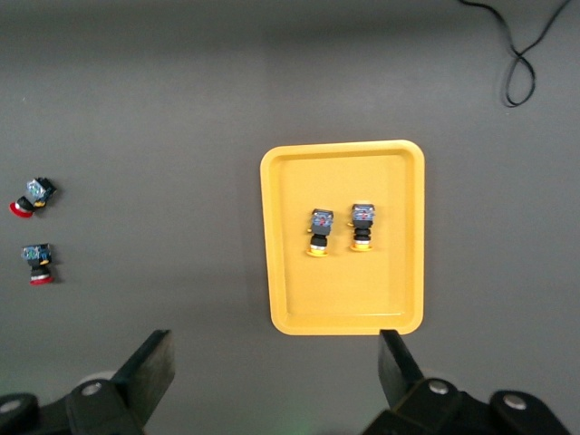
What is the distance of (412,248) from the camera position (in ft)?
1.943

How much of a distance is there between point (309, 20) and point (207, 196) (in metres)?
0.341

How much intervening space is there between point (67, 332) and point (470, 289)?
793 mm

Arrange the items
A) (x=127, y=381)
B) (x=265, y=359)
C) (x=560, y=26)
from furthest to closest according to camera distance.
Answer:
(x=265, y=359) > (x=560, y=26) > (x=127, y=381)

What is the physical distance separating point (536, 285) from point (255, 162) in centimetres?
52.8

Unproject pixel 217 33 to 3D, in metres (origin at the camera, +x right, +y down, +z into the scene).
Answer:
(-0.126, -0.310, 0.583)

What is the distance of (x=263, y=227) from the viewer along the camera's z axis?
24.93 inches

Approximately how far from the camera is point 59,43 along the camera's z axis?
615mm

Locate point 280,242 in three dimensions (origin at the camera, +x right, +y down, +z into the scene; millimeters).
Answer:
(-21, 42, 622)

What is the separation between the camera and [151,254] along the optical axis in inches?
26.25

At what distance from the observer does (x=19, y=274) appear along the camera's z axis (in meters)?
0.708

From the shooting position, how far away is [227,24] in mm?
578

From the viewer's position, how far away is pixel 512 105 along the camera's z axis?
0.551 m

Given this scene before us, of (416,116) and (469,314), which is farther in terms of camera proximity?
(469,314)

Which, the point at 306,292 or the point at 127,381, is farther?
the point at 306,292

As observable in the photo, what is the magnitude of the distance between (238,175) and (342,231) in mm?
207

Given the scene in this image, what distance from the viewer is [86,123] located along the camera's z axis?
636 millimetres

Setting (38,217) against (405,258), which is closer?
(405,258)

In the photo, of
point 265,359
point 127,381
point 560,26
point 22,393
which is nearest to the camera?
point 127,381

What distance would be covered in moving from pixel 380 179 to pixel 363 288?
0.196 m

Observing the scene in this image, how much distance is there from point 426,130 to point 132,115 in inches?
20.05

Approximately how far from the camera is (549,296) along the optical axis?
1.956 feet

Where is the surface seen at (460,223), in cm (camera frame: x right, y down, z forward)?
(28.5, 0.8, 59.1)
